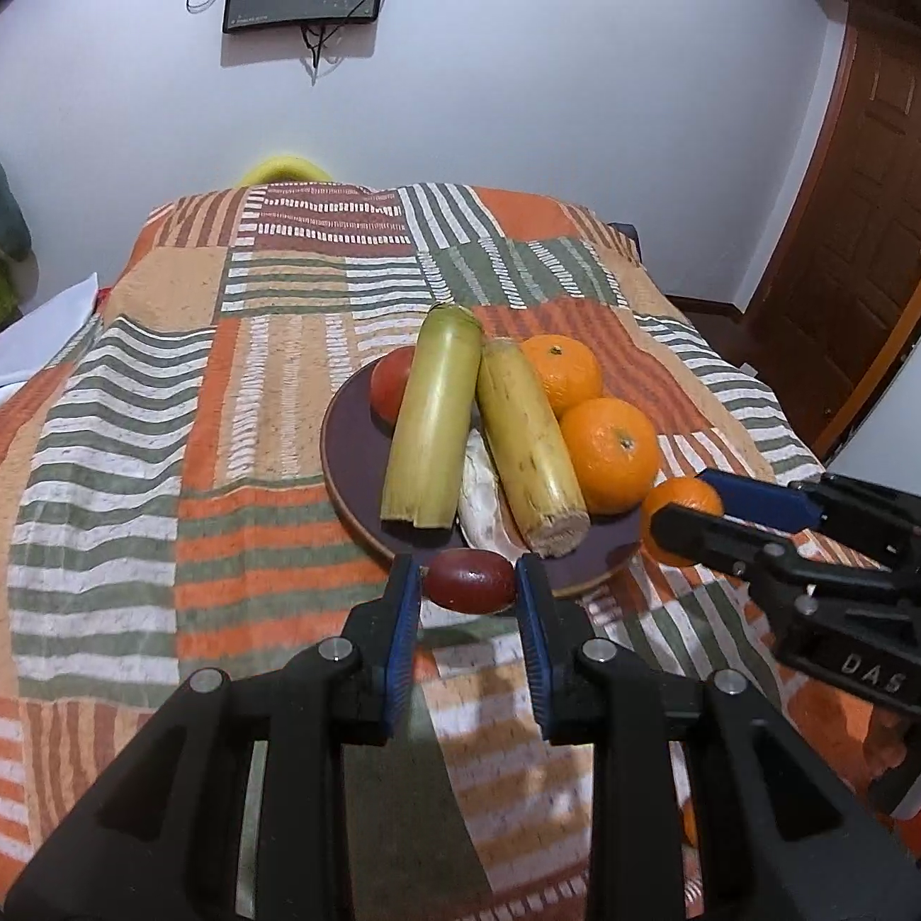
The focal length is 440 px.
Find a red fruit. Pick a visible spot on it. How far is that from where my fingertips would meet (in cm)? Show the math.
Where the fingertips would meet: pixel (470, 570), depth ≈ 13.1 cm
Red fruit: pixel (388, 382), depth ≈ 23.0 cm
Ahead = object depth - fingertip depth = 23.0 - 13.1 = 9.9 cm
Right of the fingertips ≈ -4.4 cm
Down from the fingertips ≈ -7.5 cm
Distance = √(ahead² + right² + down²) = √(9.9² + (-4.4)² + (-7.5)²) = 13.2 cm
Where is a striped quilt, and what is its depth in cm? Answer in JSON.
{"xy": [136, 526], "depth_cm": 17.5}
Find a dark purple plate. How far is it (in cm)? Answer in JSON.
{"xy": [353, 436], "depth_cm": 23.1}
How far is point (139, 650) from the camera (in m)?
0.141
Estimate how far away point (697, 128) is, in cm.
112.1
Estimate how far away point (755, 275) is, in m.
1.721
